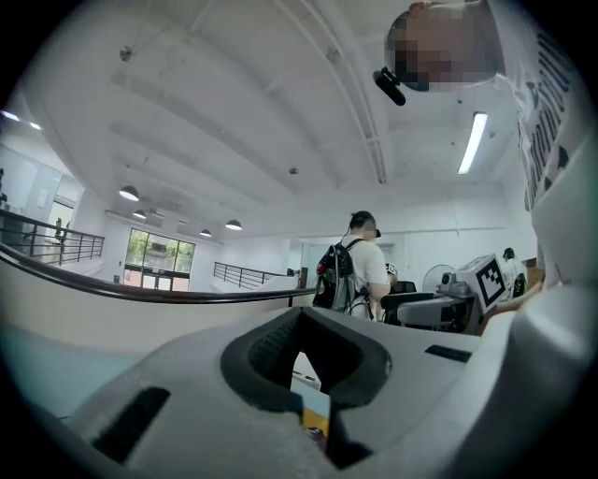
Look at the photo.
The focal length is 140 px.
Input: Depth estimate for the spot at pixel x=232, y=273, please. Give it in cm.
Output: I'd estimate 607 centimeters.
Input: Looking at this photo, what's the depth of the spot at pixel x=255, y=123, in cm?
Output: It's about 231 centimeters away.
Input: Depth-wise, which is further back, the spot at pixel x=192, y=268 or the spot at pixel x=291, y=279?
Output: The spot at pixel x=192, y=268 is deeper.
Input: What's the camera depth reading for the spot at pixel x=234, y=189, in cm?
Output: Roughly 438 centimeters from the viewpoint.
